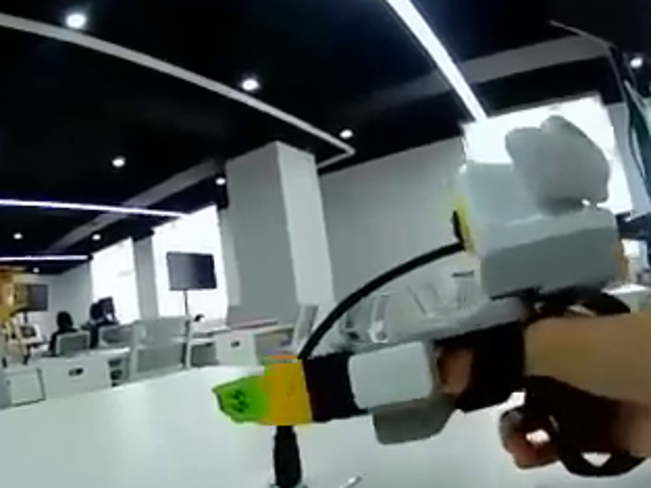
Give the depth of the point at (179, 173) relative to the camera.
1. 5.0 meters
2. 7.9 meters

1

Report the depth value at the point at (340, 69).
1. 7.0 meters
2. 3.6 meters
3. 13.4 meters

2

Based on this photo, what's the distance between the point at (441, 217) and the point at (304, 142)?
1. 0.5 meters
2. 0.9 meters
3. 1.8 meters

3

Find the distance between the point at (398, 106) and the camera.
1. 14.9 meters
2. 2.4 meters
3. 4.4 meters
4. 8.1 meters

3

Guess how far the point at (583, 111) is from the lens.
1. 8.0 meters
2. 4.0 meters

2

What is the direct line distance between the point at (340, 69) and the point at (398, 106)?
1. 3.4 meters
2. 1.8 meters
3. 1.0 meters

3

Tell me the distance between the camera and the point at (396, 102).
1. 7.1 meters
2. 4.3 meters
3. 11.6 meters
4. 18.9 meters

2

